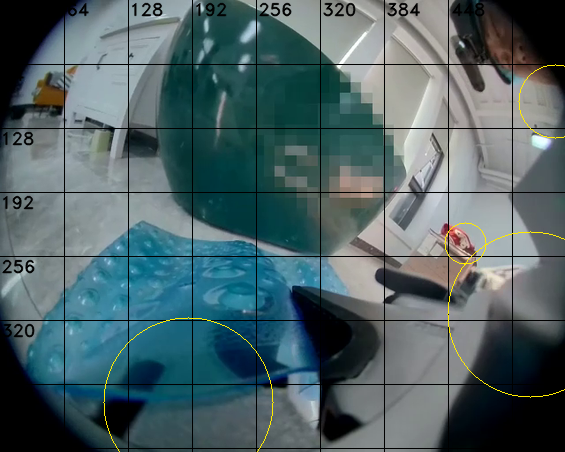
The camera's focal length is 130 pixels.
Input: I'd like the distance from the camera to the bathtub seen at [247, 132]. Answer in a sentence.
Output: The estimated depth of the bathtub seen at [247, 132] from the camera is 26.6 cm.
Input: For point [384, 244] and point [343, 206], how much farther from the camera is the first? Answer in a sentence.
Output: The depth of point [384, 244] minus the depth of point [343, 206] comes out to 79.7 cm.
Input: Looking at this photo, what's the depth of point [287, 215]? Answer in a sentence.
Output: Point [287, 215] sits 41.8 cm from the camera.
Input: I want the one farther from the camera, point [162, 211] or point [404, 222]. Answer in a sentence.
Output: In terms of distance to the camera, between point [162, 211] and point [404, 222] the larger belongs to point [404, 222].
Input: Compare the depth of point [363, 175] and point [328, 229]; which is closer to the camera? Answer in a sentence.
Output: Checking point [363, 175] against point [328, 229], the one with less depth is point [363, 175].
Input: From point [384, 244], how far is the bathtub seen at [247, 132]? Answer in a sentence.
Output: The direct distance between point [384, 244] and the bathtub seen at [247, 132] works out to 156.3 cm.
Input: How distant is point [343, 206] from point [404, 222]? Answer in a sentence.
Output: Going straight from point [404, 222] to point [343, 206] covers 188.0 cm.
